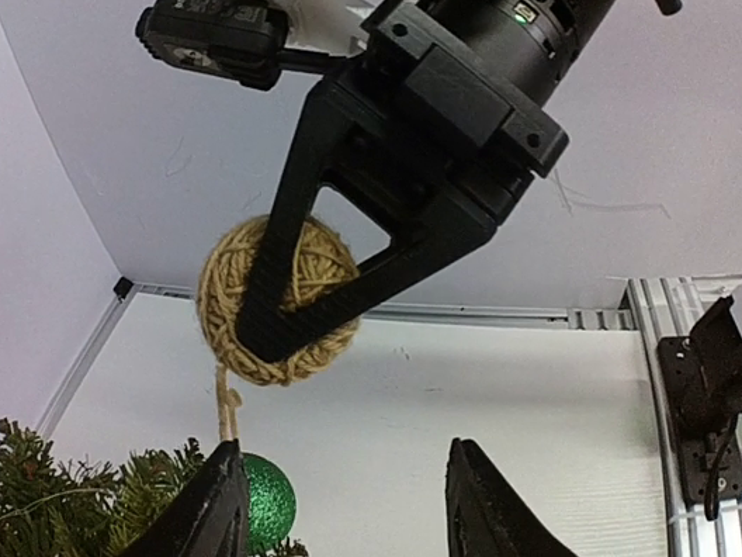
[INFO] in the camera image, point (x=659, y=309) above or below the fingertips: above
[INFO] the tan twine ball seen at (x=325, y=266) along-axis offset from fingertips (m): 0.060
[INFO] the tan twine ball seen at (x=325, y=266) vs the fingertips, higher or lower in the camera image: higher
